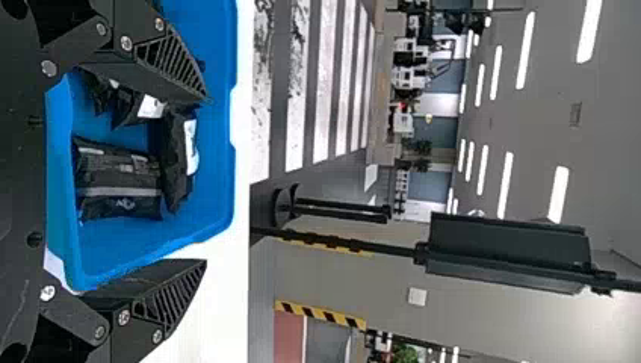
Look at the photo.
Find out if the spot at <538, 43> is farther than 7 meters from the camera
No.
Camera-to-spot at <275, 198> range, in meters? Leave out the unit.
2.62
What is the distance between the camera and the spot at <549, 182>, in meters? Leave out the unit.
4.06
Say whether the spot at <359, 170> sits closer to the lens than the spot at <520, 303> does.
No.
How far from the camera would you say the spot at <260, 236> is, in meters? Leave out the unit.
2.44
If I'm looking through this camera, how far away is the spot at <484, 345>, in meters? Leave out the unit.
2.34
